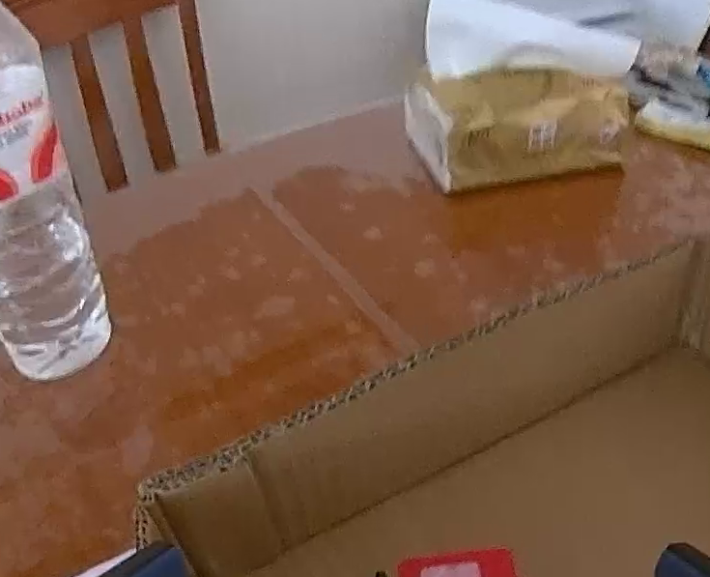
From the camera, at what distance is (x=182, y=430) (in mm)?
319

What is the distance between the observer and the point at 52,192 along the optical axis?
311mm

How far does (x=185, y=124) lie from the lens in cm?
112.4

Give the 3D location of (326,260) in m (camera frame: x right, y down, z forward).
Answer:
(-0.017, -0.016, 0.413)

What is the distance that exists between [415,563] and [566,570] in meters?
0.062

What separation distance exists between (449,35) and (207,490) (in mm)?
322

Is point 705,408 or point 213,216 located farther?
point 213,216

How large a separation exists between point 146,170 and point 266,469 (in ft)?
3.207

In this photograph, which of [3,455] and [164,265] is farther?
[164,265]

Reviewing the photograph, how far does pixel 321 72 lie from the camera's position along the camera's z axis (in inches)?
49.30

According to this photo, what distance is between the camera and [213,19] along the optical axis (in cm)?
110.6

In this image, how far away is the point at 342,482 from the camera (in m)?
0.244

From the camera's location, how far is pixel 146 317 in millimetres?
388

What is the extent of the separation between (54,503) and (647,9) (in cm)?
132.0

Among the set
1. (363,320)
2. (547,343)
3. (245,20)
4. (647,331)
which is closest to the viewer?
(547,343)

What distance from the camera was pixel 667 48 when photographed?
2.041ft

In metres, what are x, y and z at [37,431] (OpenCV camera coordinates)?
(-0.158, 0.066, 0.326)

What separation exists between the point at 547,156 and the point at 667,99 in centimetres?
16.9

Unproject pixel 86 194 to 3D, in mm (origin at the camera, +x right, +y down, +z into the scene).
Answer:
(-423, -155, 1077)

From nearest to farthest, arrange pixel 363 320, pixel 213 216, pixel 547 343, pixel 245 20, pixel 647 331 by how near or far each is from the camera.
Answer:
1. pixel 547 343
2. pixel 647 331
3. pixel 363 320
4. pixel 213 216
5. pixel 245 20

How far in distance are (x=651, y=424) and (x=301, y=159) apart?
0.321m

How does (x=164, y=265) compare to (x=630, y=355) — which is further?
(x=164, y=265)

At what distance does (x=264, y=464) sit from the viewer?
0.220 metres
